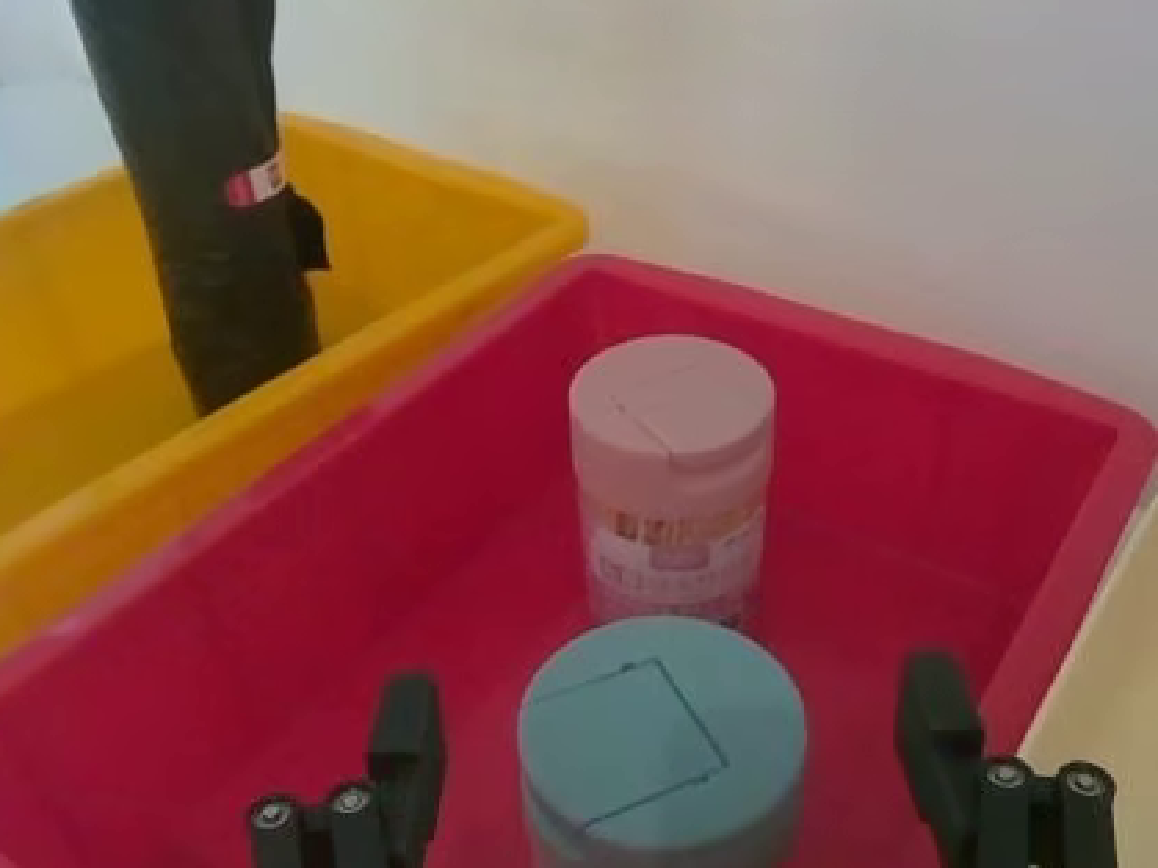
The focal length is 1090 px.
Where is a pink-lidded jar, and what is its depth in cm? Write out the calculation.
Location: (675, 479)
Edges: (577, 475), (770, 479)
Apparent size = sqrt((770 - 577)**2 + (479 - 475)**2) = 193 px
Real size ~ 4.5 cm
Depth = focal length * real size / apparent size = 1090 * 4.5 / 193 = 25.4 cm
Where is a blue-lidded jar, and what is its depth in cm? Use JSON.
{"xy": [661, 756], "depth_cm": 17.5}
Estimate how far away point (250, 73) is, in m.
0.309
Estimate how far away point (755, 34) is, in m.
0.359
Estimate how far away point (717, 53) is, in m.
0.371
